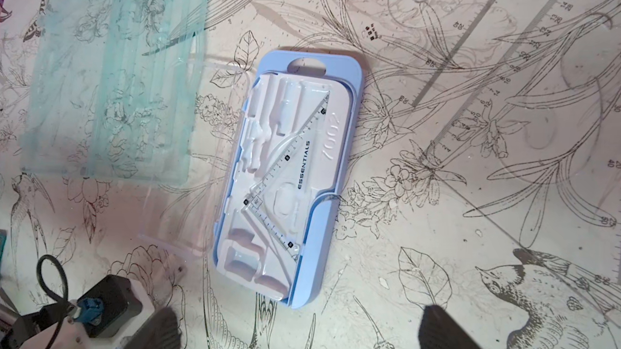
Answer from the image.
Query: Which gripper-frame move puts the fingers right at the ruler located at 570,71?
A: right by 18.3 centimeters, down by 3.2 centimeters, forward by 15.4 centimeters B: left by 18.3 centimeters, down by 3.2 centimeters, forward by 15.4 centimeters C: left by 18.3 centimeters, up by 3.2 centimeters, forward by 15.4 centimeters D: right by 18.3 centimeters, up by 3.2 centimeters, forward by 15.4 centimeters
Result: D
